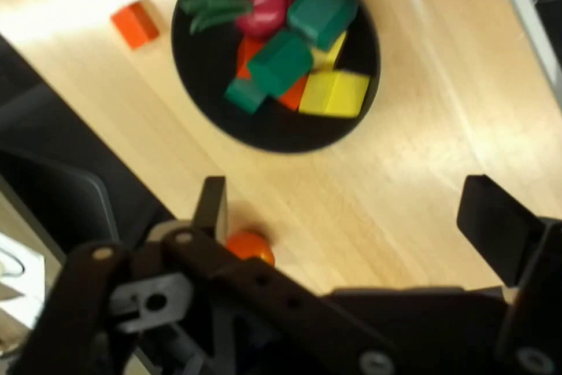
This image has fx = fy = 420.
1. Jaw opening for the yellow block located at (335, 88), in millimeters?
Approximately 37mm.
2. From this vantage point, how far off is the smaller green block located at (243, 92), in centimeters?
I'd estimate 38.2cm.
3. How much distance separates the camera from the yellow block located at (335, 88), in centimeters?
Approximately 34.0cm.
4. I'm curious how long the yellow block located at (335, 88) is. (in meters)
Somewhere around 0.052m.
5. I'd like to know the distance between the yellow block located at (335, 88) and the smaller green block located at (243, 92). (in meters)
0.088m
